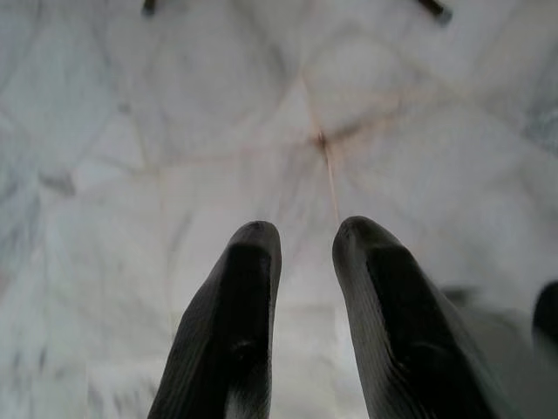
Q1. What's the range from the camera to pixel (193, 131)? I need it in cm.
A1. 79.1 centimeters

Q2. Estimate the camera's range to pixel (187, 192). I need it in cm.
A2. 77.7 centimeters

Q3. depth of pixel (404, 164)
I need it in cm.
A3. 66.0 centimeters

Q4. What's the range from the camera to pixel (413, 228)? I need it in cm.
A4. 64.9 centimeters

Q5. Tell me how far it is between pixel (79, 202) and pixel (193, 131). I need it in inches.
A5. 13.1 inches

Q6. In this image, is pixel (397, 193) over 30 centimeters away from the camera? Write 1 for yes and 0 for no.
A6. 1

